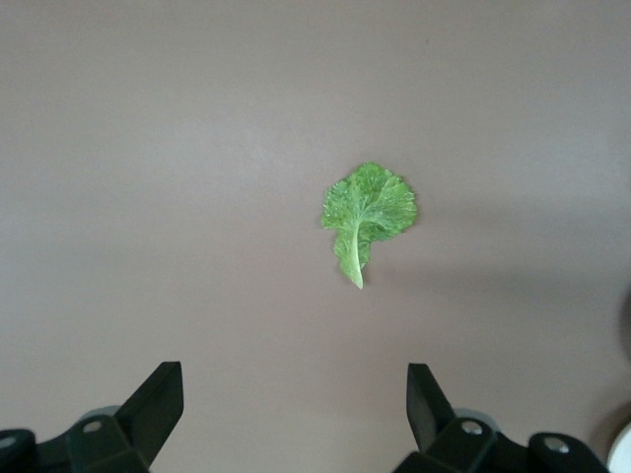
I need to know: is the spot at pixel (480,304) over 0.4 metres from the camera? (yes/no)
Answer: Yes
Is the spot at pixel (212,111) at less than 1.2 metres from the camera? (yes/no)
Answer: Yes
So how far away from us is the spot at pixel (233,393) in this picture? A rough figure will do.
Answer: 0.62 metres
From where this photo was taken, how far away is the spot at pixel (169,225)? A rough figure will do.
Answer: 0.59 metres
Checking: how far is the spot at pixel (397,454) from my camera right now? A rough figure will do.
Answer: 0.60 metres
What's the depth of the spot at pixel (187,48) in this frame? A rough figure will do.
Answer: 0.55 metres
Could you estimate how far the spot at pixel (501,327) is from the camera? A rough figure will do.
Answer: 0.55 metres
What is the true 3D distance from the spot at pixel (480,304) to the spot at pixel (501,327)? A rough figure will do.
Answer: 0.05 metres
